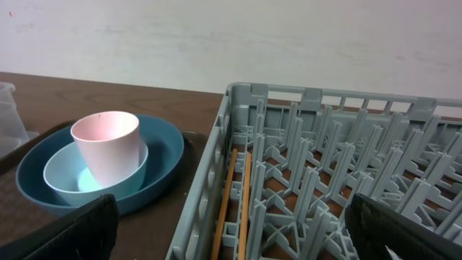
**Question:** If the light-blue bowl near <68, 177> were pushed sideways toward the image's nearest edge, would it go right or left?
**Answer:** left

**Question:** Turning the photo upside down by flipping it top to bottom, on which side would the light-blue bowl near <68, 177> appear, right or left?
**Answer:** left

